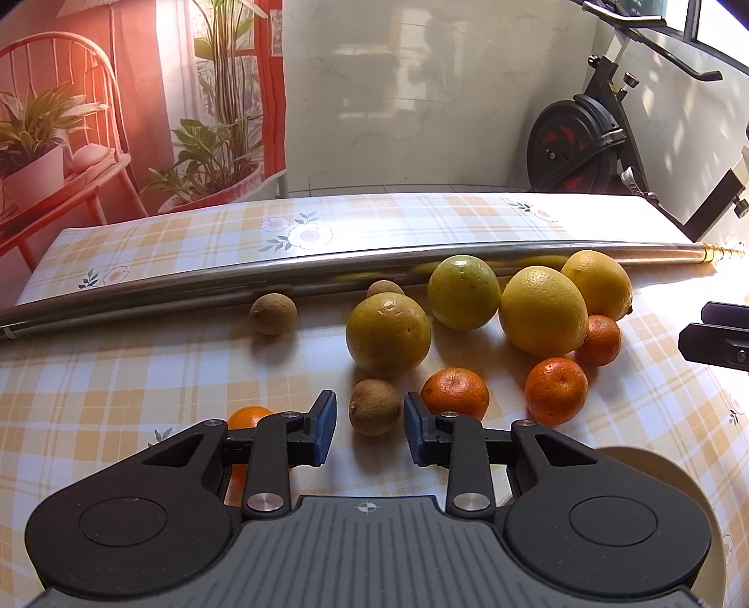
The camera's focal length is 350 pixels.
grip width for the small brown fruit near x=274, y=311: 1.1 inches.
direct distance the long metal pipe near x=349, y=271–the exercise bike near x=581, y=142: 45.9 inches.
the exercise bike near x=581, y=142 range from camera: 36.5 inches.
